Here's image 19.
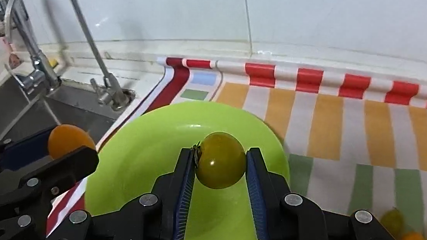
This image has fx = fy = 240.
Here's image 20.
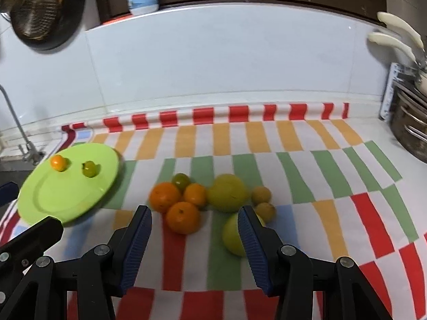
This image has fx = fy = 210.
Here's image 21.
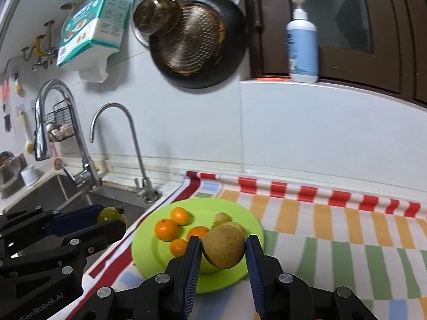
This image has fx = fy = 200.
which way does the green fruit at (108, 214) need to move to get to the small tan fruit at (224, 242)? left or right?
right
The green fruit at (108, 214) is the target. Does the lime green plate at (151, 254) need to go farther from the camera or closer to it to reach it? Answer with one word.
closer
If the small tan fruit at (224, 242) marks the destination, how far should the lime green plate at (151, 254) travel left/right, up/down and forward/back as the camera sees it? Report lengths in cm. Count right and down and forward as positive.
[+11.6, -7.6, -18.2]
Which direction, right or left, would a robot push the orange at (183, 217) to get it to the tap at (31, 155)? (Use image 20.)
left
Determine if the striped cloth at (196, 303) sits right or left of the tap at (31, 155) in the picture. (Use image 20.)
right
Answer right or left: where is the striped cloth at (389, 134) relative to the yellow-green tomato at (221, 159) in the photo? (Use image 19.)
right
